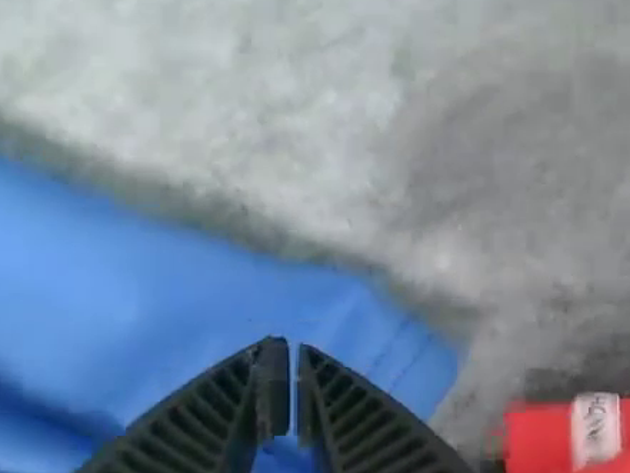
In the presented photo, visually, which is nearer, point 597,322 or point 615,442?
point 615,442

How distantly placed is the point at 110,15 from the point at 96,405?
0.105 m

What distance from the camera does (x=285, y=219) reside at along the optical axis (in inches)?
6.34

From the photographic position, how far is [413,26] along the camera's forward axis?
144 millimetres

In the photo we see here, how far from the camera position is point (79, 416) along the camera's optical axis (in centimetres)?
18.4

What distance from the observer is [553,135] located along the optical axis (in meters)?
0.150

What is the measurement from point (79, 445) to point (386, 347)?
0.306ft

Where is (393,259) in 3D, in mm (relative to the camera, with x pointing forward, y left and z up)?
(164, -20, -6)

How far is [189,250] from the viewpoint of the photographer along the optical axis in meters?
0.165

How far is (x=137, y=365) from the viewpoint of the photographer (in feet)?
0.584

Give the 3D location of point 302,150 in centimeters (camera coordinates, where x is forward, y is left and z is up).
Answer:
(15.5, 0.3, 2.0)

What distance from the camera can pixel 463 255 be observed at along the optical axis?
162mm

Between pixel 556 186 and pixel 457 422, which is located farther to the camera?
pixel 457 422

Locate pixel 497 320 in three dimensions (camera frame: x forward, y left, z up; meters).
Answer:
(0.168, -0.048, -0.022)

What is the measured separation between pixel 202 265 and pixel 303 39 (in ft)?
0.201

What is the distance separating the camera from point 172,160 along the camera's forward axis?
0.157 metres

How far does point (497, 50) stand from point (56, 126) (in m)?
0.103

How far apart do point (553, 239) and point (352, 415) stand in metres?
0.079

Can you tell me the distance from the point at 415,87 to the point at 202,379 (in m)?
0.081

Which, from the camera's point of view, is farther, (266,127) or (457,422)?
(457,422)

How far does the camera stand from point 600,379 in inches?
6.84
